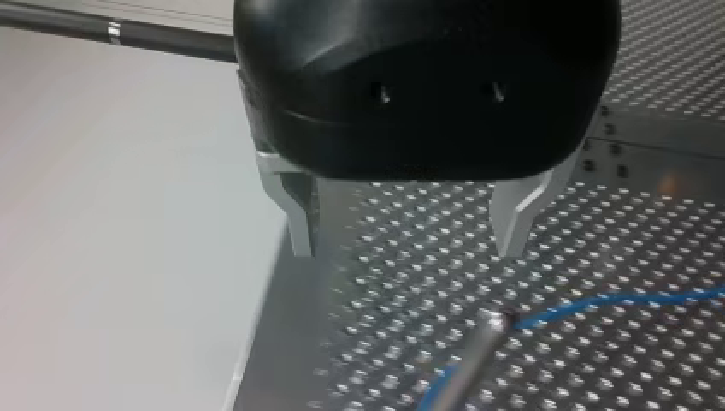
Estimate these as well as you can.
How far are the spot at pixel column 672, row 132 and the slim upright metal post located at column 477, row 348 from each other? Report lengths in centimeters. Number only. 45.2
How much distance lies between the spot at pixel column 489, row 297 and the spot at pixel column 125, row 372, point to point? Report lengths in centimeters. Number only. 24.3
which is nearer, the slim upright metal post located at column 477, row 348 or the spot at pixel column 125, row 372 slim upright metal post located at column 477, row 348
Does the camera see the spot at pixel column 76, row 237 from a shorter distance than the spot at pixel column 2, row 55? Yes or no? yes
